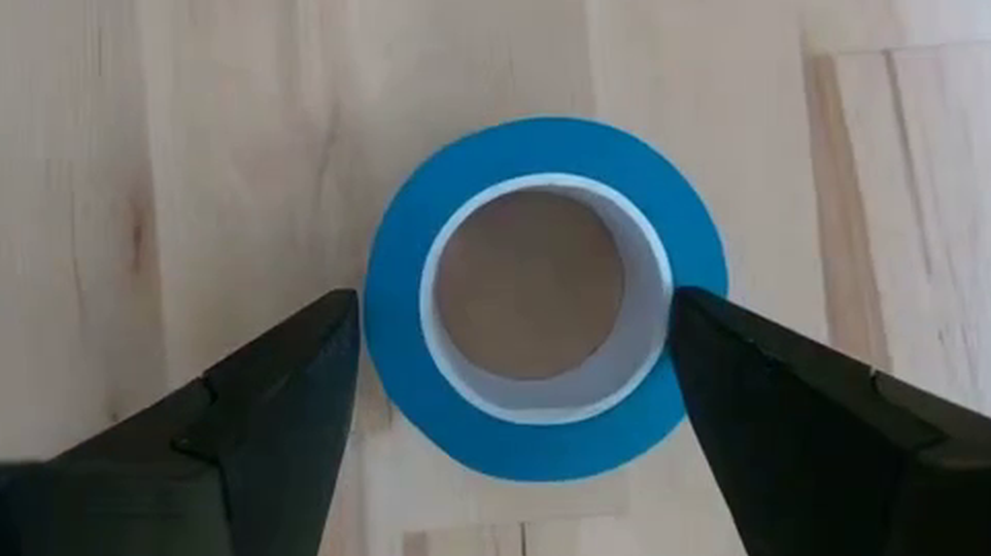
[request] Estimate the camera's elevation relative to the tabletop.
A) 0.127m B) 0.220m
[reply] A)
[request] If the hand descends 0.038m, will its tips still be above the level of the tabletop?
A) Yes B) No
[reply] B)
